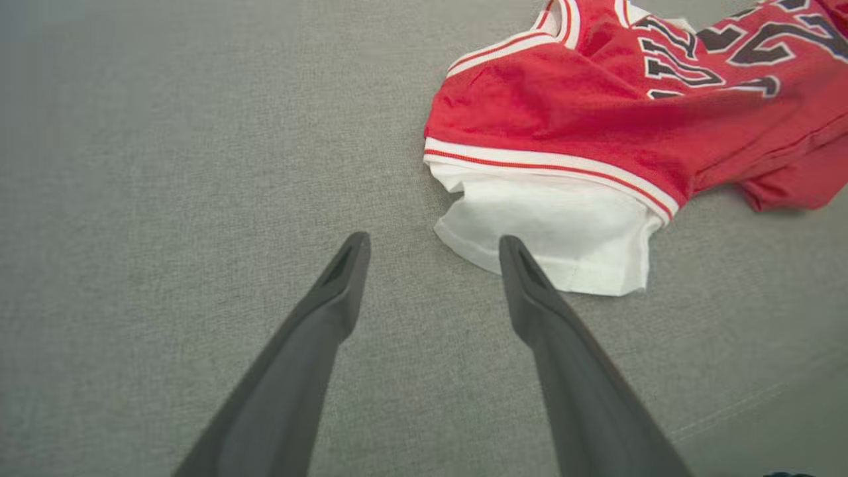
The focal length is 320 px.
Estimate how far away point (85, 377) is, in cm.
14.5
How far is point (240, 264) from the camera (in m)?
0.173
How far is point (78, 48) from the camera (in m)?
0.264
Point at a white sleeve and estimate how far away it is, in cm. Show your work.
Position in the image: (556, 232)
Edge pixels: (437, 220), (649, 243)
Apparent span = √((649 − 437)² + (243 − 220)²) = 213 px
Real span ≈ 12.2 cm
Depth = focal length × real span ÷ apparent span = 320 × 12.2 ÷ 213 = 18.3 cm
